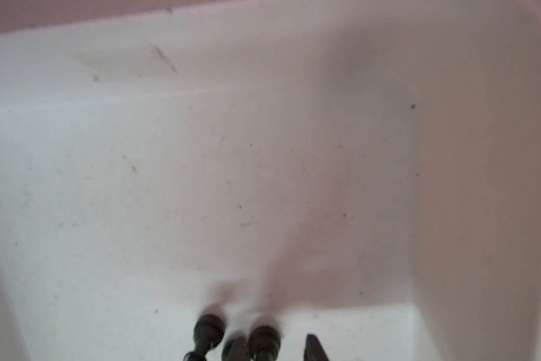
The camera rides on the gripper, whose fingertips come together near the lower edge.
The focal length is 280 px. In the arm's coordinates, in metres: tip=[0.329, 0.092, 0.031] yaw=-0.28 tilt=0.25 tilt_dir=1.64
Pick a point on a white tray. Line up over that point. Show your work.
White tray: pixel (104, 202)
Spot straight below the gripper: (273, 316)
Gap right in the image ~ -0.062 m
Gap up in the image ~ 0.043 m
Image right, in the arm's axes = (cos(yaw), sin(yaw)) = (cos(-0.28), sin(-0.28)) = (0.961, -0.276)
Image up, in the arm's axes = (-sin(yaw), cos(yaw)) = (0.276, 0.961)
Move = gap right * image right + gap up * image up = -0.062 * (0.961, -0.276) + 0.043 * (0.276, 0.961) = (-0.048, 0.058) m
New position = tip + move = (0.329, 0.092) + (-0.048, 0.058) = (0.281, 0.150) m
Distance to move = sqrt((-0.048)**2 + 0.058**2) = 0.075 m
Already lined up (within 0.02 m)? 0.075 >= 0.02, so no
